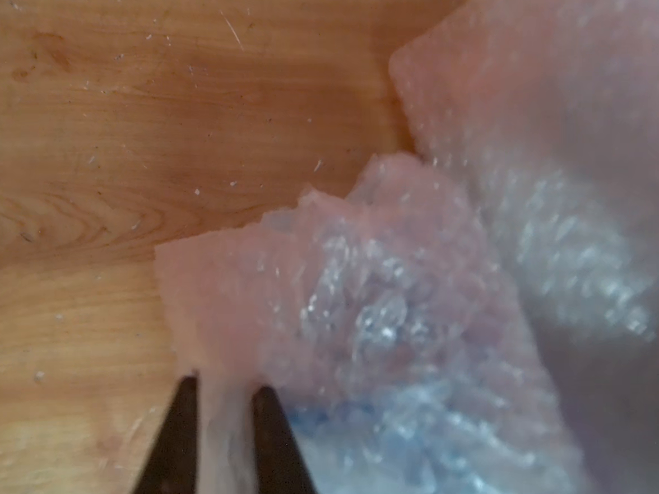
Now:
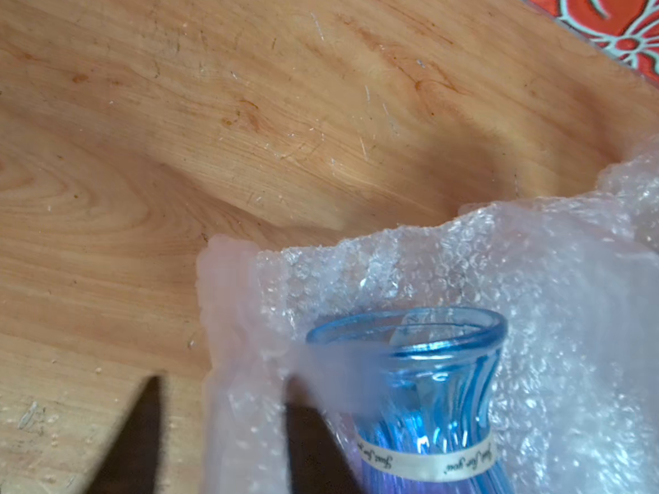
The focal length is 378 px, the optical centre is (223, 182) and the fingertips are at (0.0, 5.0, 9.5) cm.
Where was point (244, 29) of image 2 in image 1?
out of view
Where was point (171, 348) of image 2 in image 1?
[13, 389]
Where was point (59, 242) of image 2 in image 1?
out of view
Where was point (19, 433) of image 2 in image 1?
out of view
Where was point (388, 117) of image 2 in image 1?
out of view
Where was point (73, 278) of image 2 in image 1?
out of view
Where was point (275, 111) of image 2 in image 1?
[89, 31]
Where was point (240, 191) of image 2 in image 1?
[61, 159]
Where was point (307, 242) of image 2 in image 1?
[178, 194]
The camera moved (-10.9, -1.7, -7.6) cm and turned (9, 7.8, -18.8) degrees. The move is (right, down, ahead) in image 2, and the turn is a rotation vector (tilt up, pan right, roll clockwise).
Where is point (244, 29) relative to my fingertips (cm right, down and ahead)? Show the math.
Match in image 1: out of view, so can't triangulate
Depth by eye ≈ 27.5 cm
Right of the camera ≈ 1.5 cm
Down from the camera ≈ -10.4 cm
From the fingertips = (right, down, depth) − fingertips = (1.5, -10.4, 27.5) − (0.0, 5.0, 9.5) = (1.5, -15.4, 18.0) cm
Would the fingertips close on that exact spot? no
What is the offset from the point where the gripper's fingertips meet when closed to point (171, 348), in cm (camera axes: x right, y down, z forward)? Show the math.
Match in image 1: (13, 389)
Lens distortion: small
Corrected for the turn = (13, 389) rotated by (-9, -7.8, 18.8) degrees = (-167, 393)
Parallax in x = -167 − 171 = -338 px
Pixels from centre = -167 − 223 = -390 px
Depth = (focal length × move right − pixels from centre × move ahead) ÷ parallax = (378 × (-10.9) − (-390) × (-7.6)) ÷ (-338) = (-4120.2 − 2964) ÷ (-338) = -7084.2 ÷ (-338) = 21.0 cm
Right of the camera ≈ -2.9 cm
Down from the camera ≈ 8.6 cm
From the fingertips = (right, down, depth) − fingertips = (-2.9, 8.6, 21.0) − (0.0, 5.0, 9.5) = (-2.9, 3.6, 11.5) cm
Would the fingertips close on that exact spot? no
